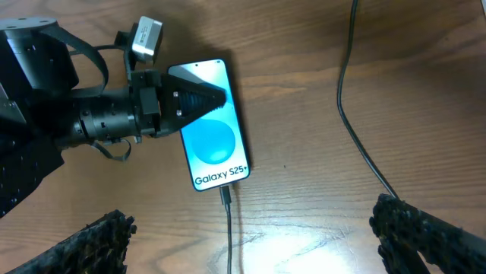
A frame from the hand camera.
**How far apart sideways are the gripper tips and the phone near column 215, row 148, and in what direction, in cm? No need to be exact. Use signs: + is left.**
3

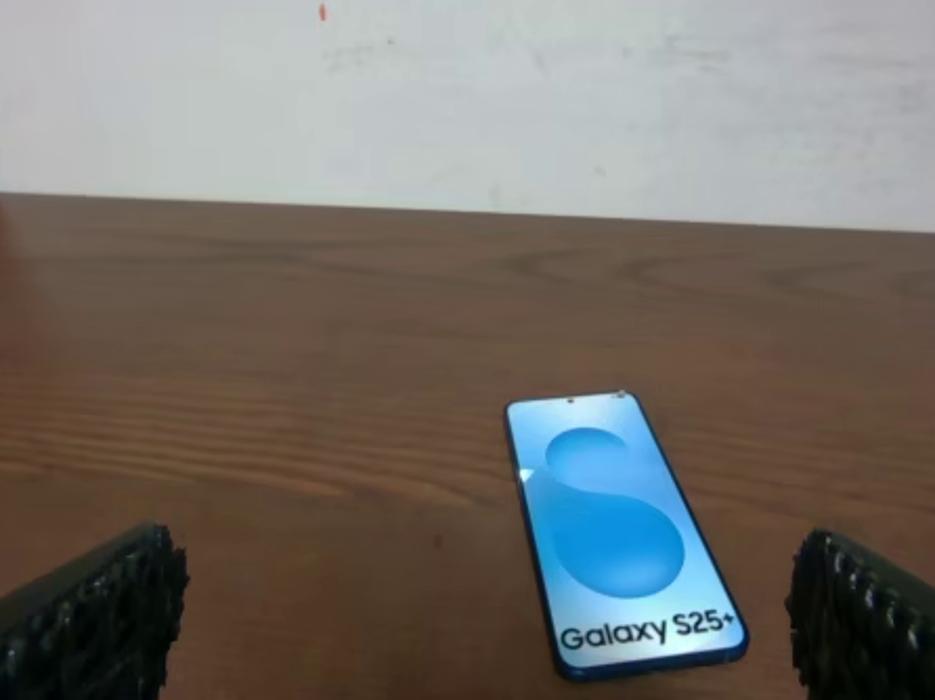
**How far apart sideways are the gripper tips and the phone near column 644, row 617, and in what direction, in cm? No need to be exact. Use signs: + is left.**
-6

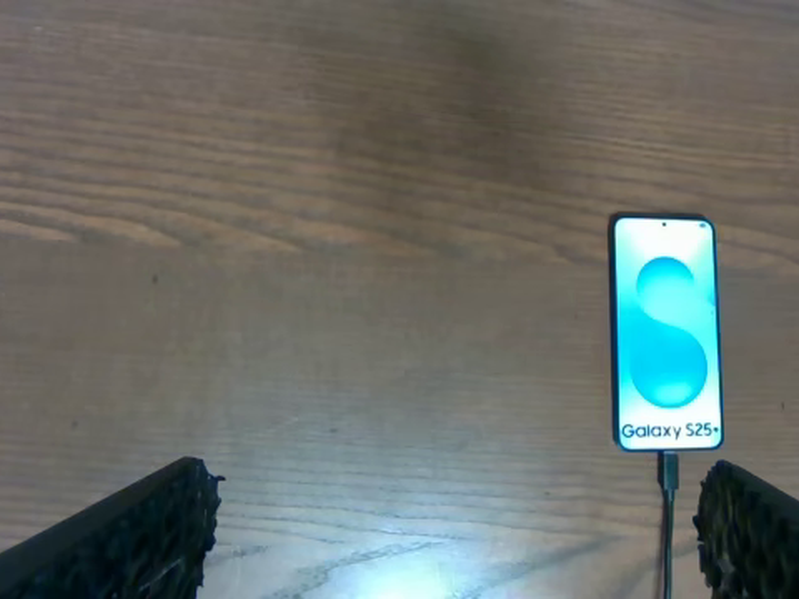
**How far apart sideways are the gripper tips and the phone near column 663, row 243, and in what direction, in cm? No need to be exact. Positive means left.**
-14

